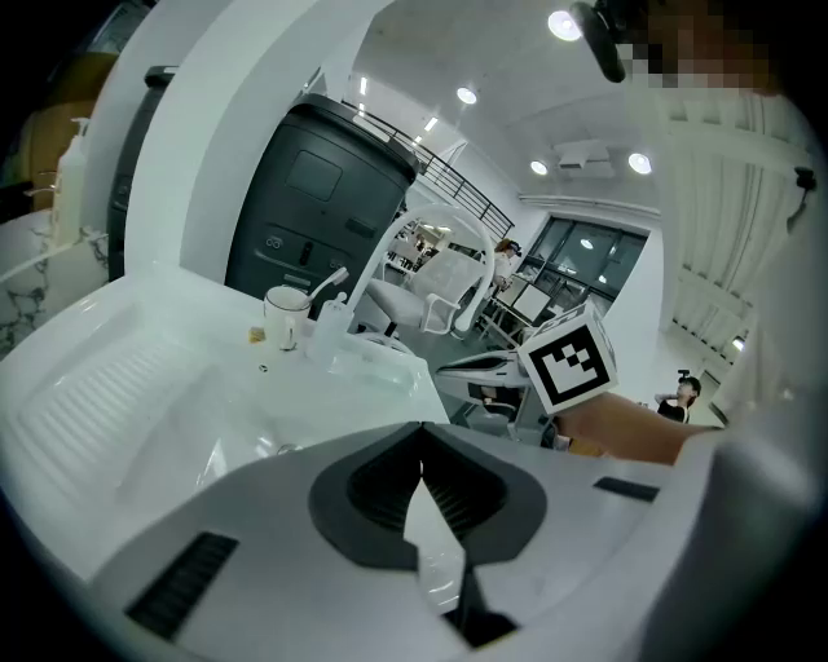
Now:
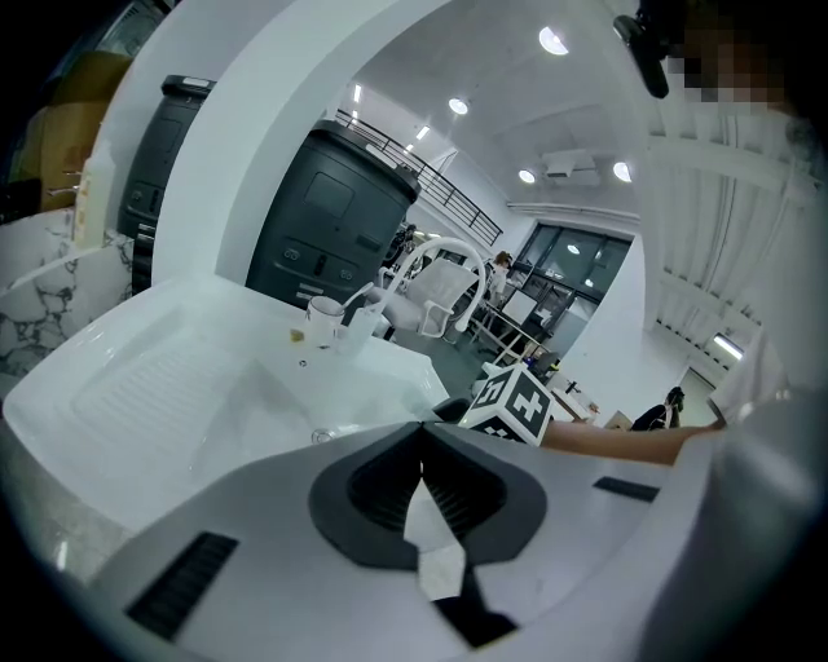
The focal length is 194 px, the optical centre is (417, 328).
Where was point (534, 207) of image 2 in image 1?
[547, 200]
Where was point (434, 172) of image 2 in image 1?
[443, 164]
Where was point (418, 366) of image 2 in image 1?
[410, 372]
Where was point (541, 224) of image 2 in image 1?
[554, 217]
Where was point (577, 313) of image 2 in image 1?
[591, 310]
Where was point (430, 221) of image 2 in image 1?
[440, 215]
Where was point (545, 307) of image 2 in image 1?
[557, 303]
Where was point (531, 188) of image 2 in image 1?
[543, 179]
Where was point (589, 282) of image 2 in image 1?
[602, 278]
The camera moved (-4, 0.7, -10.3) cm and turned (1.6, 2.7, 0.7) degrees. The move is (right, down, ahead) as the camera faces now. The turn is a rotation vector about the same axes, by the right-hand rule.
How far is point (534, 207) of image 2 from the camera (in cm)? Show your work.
Same point in image 1: (547, 200)
Lens distortion: too large to triangulate
Depth ≈ 498.6 cm
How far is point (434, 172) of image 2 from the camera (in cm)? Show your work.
Same point in image 1: (443, 164)
Lens distortion: too large to triangulate
Depth ≈ 473.1 cm
